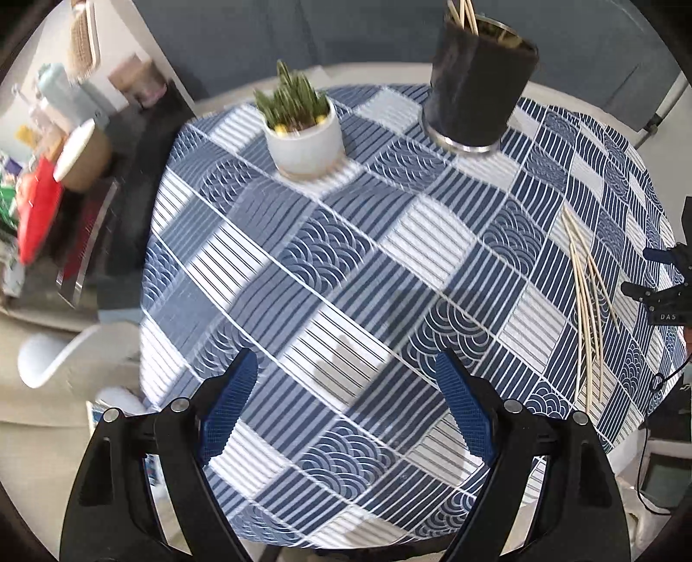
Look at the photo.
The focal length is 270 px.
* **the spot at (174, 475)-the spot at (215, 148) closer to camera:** The spot at (174, 475)
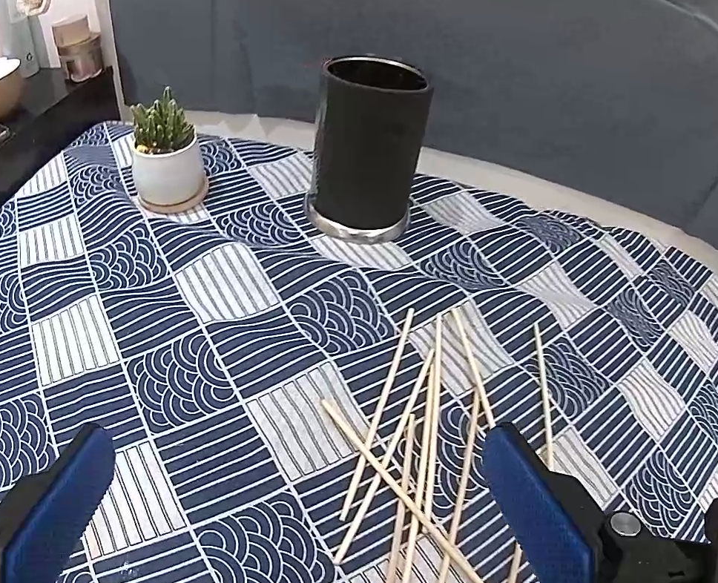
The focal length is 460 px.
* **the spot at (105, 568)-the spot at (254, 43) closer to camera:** The spot at (105, 568)
